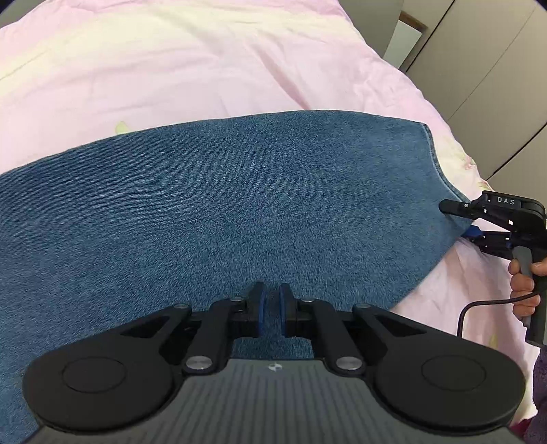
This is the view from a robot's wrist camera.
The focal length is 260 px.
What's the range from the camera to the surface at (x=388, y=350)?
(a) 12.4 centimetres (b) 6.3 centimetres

b

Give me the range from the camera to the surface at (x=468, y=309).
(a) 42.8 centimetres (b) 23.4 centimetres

b

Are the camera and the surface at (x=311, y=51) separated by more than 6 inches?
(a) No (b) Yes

b

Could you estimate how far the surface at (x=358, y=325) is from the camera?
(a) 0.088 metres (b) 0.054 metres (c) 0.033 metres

a

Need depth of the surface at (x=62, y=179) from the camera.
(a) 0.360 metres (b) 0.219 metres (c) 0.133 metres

c

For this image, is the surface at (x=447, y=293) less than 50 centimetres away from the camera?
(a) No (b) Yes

b

